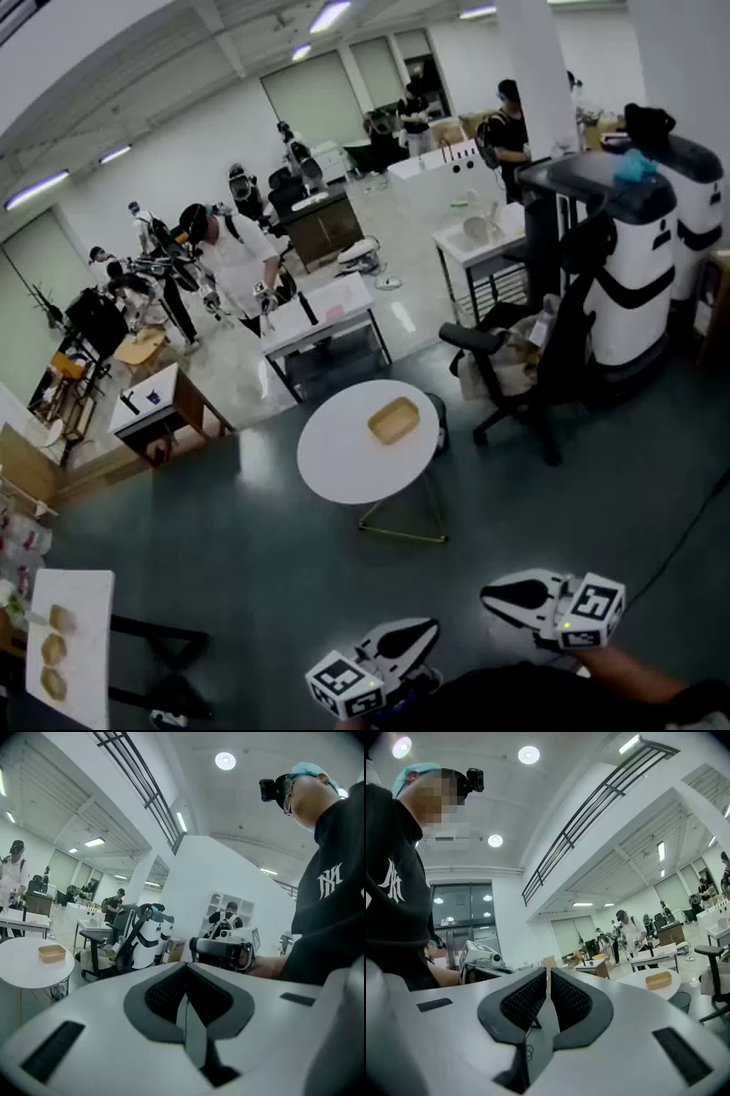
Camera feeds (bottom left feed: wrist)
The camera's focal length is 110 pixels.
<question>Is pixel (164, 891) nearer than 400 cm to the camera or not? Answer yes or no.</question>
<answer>Yes</answer>
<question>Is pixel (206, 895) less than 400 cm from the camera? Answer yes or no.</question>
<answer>Yes</answer>
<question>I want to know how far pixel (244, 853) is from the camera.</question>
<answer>532 cm</answer>
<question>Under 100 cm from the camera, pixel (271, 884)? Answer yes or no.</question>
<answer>No</answer>
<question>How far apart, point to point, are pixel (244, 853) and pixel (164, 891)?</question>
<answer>563 cm</answer>
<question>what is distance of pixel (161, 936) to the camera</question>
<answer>211 cm</answer>
